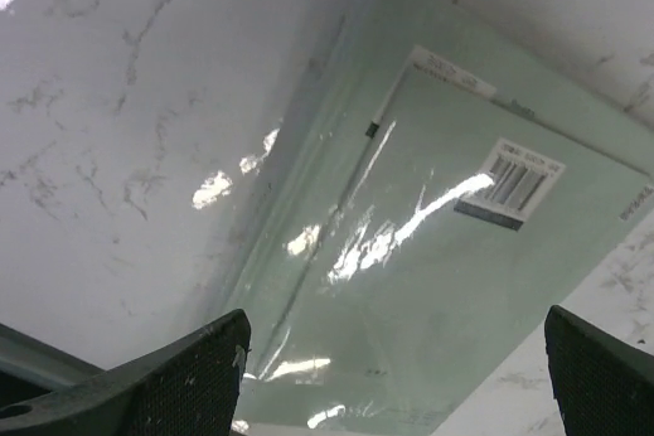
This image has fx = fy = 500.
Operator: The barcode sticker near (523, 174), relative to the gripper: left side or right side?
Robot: Right for the barcode sticker near (523, 174).
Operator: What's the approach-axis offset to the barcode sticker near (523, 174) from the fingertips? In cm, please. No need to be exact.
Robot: The barcode sticker near (523, 174): 6 centimetres.
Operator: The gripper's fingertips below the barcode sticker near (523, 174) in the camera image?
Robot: Yes.
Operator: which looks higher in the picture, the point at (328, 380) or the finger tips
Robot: In the picture, the finger tips appear higher than the point at (328, 380).
